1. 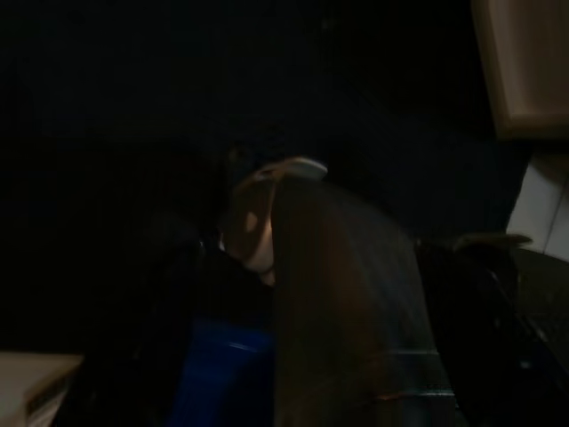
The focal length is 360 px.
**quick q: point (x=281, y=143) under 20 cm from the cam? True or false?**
false

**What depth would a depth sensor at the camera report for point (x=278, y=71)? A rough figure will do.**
about 57 cm

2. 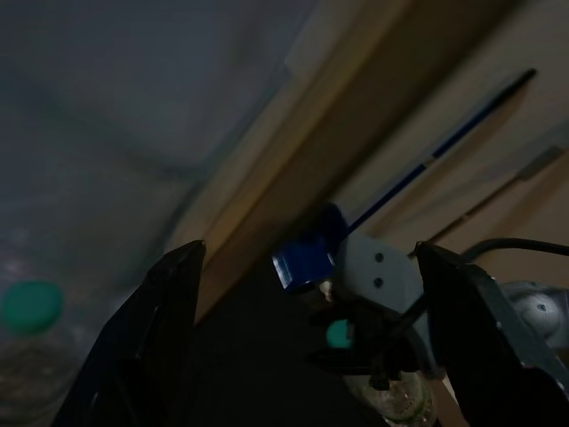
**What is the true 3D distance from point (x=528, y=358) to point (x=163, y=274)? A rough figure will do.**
about 8 cm

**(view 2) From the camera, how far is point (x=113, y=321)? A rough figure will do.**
about 7 cm

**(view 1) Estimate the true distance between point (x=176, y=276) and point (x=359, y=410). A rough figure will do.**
about 7 cm

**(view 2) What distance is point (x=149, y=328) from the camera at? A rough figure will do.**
about 7 cm

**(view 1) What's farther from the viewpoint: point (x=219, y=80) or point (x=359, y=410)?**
point (x=219, y=80)

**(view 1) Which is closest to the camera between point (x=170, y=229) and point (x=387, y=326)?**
point (x=387, y=326)

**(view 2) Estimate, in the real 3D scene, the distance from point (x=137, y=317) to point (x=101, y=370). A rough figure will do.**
about 1 cm

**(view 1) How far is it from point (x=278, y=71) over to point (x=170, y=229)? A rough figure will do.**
about 30 cm

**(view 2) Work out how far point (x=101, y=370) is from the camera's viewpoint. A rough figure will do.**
about 6 cm

